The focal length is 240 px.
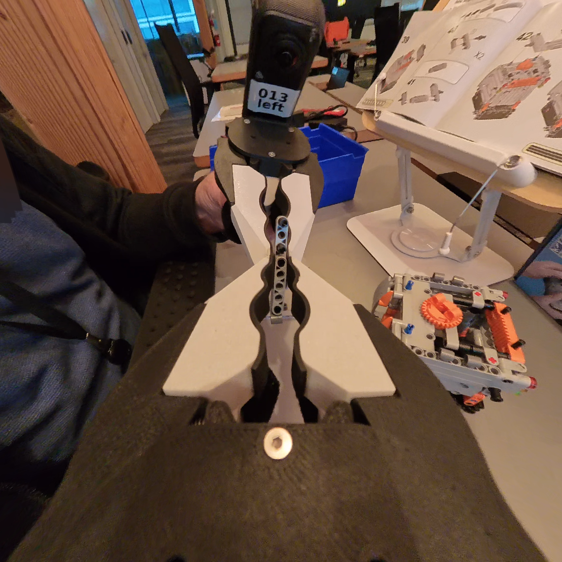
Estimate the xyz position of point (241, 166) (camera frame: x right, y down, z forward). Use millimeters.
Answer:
(-31, -92, 188)

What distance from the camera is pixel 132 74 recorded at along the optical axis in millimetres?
3636

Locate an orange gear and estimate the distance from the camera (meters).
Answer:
(441, 311), 0.198 meters

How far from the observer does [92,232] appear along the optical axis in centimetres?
31.7

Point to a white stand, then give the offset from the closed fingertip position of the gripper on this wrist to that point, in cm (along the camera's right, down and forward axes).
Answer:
(426, 234), offset (24.3, -6.4, 24.4)

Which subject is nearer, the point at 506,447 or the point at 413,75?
the point at 506,447

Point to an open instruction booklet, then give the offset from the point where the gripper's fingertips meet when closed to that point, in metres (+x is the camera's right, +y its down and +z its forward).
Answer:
(474, 70), offset (0.204, -0.208, 0.097)

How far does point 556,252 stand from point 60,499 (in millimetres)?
428

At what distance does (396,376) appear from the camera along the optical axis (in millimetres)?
67

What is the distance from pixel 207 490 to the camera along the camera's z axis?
0.141ft

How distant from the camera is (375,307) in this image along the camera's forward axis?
0.830ft

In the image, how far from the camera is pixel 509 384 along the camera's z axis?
16.5 centimetres

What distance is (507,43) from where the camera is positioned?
23.7cm

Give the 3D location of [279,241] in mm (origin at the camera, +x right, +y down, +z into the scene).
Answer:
(-1, -25, 146)

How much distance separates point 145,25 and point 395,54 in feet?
20.72

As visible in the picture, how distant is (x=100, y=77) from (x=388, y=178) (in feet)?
2.28

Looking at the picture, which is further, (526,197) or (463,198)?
(463,198)

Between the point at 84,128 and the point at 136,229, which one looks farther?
the point at 84,128

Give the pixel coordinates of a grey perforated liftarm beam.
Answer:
(279,273)

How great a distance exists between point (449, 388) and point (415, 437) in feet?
0.68

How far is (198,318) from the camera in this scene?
0.09 metres
